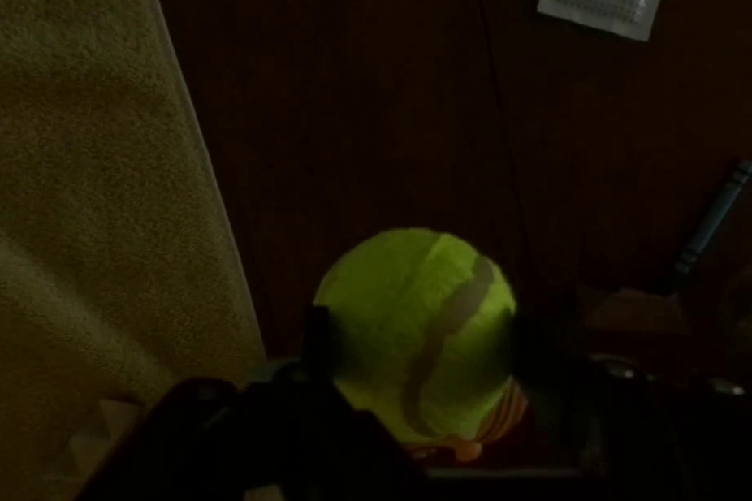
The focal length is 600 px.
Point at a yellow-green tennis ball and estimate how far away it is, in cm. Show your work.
Pixel: (412, 292)
Edge pixels: (333, 266), (502, 393)
Size in pixels = √((502 - 333)² + (393 - 266)²) = 211 px
True size ≈ 6.1 cm
Distance = focal length × true size / size in pixels = 600 × 6.1 / 211 = 17.3 cm
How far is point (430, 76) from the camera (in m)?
0.33
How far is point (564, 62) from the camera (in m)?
0.33
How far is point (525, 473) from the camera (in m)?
0.10
